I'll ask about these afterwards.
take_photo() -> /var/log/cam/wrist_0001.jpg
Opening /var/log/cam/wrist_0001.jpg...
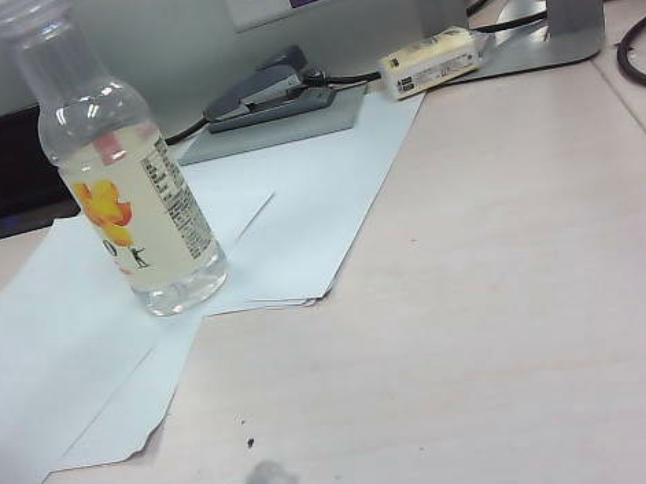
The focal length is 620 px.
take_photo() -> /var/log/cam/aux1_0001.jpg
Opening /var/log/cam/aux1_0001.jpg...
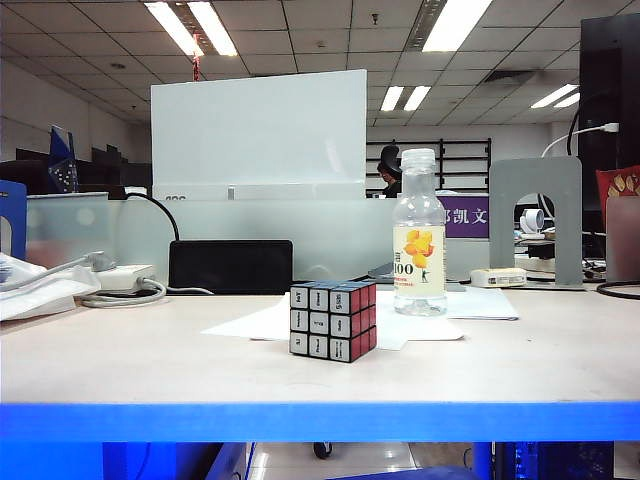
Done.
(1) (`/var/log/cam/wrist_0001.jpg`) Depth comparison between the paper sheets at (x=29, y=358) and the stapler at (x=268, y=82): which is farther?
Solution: the stapler
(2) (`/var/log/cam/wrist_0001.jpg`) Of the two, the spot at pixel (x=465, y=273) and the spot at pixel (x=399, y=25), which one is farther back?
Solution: the spot at pixel (x=399, y=25)
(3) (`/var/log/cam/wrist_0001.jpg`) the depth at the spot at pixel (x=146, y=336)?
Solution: approx. 388mm
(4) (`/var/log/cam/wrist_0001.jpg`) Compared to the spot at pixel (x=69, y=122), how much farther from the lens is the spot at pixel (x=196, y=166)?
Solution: approx. 258mm
